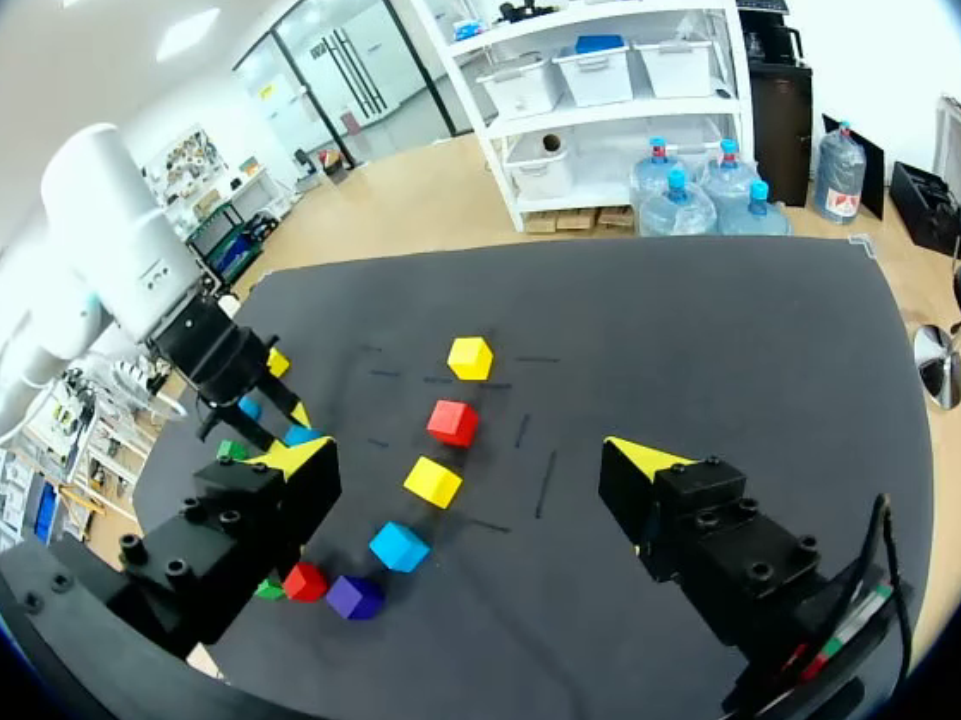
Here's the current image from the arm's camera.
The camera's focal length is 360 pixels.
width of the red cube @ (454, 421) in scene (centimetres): 3.9
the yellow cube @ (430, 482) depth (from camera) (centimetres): 26.6
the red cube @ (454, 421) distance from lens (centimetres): 29.7
